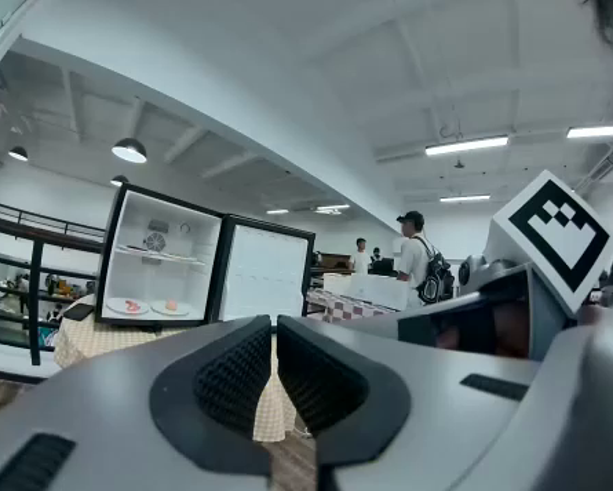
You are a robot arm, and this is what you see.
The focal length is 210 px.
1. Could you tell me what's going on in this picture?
A gripper with black jaws faces an open mini fridge holding two plates, in a bright white room with people in the background.
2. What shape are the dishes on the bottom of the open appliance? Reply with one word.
Round
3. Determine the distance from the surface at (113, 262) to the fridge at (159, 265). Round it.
About 0.2m
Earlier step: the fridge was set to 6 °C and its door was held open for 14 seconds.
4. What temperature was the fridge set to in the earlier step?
6 °C
